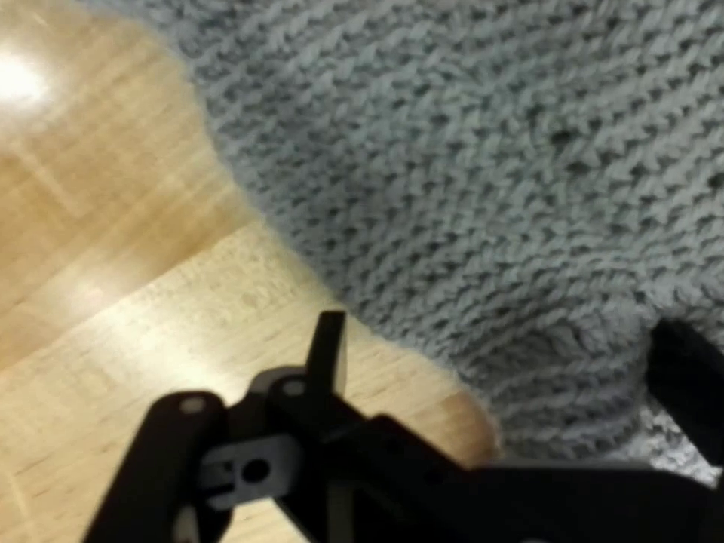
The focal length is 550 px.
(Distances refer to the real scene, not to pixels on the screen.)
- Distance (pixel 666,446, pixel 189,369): 14.4 cm
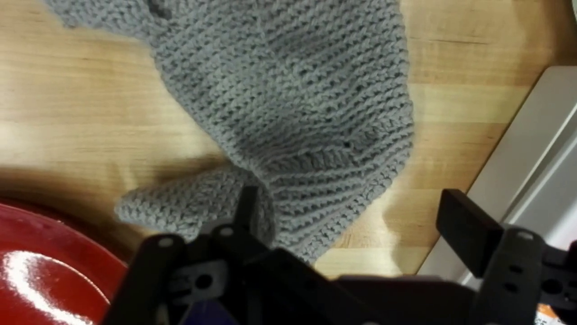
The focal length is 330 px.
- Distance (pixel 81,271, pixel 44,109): 12.0 cm
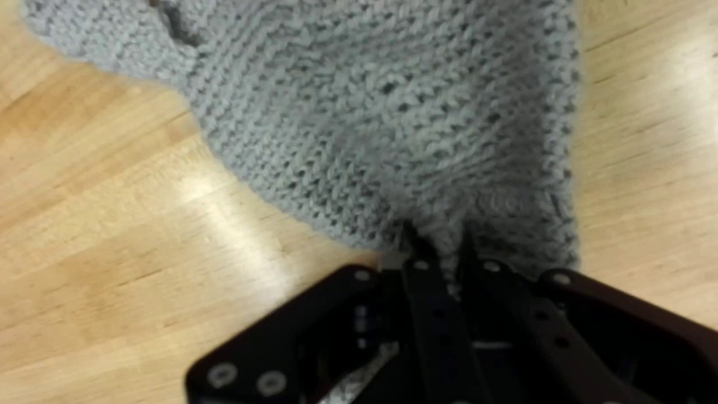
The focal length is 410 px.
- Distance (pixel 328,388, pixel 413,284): 3.5 cm
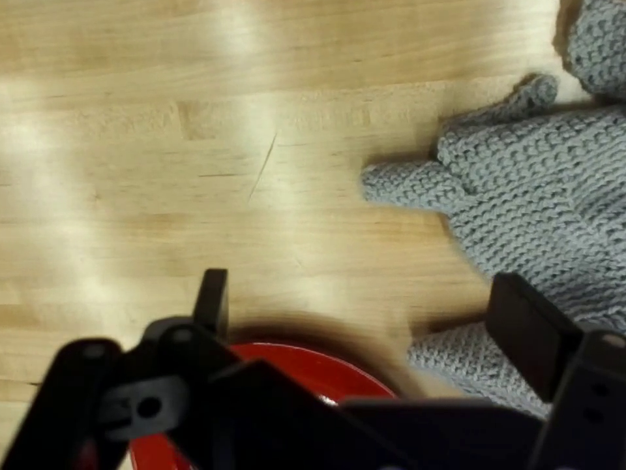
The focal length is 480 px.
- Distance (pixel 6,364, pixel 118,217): 20.1 cm
